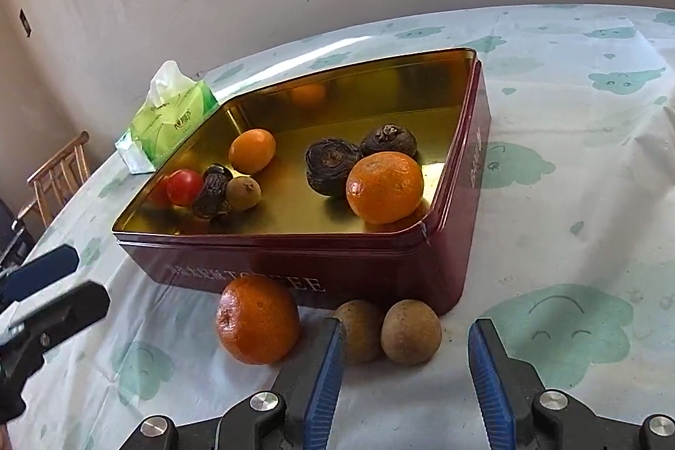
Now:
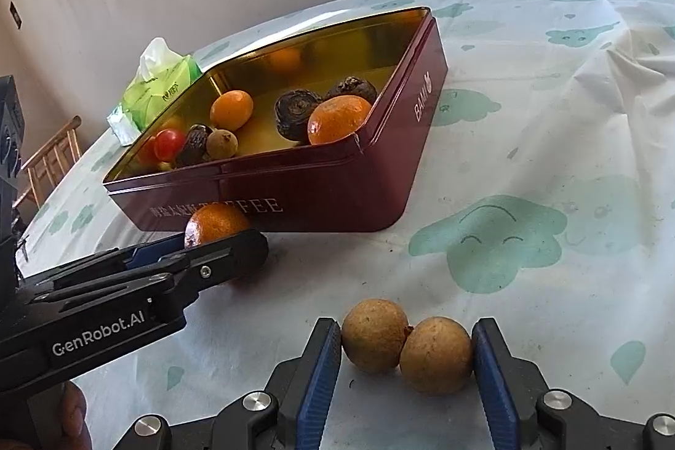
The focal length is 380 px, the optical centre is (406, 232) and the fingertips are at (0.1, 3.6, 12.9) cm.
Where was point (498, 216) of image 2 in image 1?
[568, 309]
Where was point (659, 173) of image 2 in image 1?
out of view
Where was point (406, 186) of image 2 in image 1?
[463, 265]
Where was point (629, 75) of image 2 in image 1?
out of view
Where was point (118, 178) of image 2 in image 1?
[130, 225]
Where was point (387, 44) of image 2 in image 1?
[420, 82]
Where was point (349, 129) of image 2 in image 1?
[403, 202]
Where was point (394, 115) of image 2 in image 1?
[454, 190]
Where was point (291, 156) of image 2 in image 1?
[342, 240]
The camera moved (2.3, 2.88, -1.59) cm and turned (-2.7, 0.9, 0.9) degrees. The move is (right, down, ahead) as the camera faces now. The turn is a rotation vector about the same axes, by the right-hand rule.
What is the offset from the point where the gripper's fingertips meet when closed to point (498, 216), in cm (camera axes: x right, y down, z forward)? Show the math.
Match in image 1: (568, 309)
Lens distortion: significant, but it mostly cancels in the depth
Without the rotation = (568, 309) rotated by (2.7, -0.9, -0.9) degrees = (561, 288)
Shift in y = 288 - 216 = 72 px
Pixels from centre = 288 - 232 = 56 px
Depth = (focal length × move down - pixels from centre × move ahead) / shift = (380 × 2.88 - 56 × (-1.59)) / 72 = (1094.4 - (-89.04)) / 72 = 1183.44 / 72 = 16.4 cm
Right of the camera = (x - centre x) × depth / focal length = (498 - 406) × 16.4 / 380 = 4.0 cm
Down from the camera = (y - centre y) × depth / focal length = (216 - 232) × 16.4 / 380 = -0.7 cm
From the fingertips = (right, down, depth) - fingertips = (4.0, -0.7, 16.4) - (0.1, 3.6, 12.9) = (3.9, -4.3, 3.5) cm
Between the fingers? no
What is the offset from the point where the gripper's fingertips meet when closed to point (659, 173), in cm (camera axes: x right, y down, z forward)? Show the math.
Match in image 1: out of view, so can't triangulate
Depth ≈ 14.8 cm
Right of the camera ≈ 11.9 cm
Down from the camera ≈ -2.8 cm
From the fingertips = (right, down, depth) - fingertips = (11.9, -2.8, 14.8) - (0.1, 3.6, 12.9) = (11.8, -6.4, 1.9) cm
Between the fingers? no
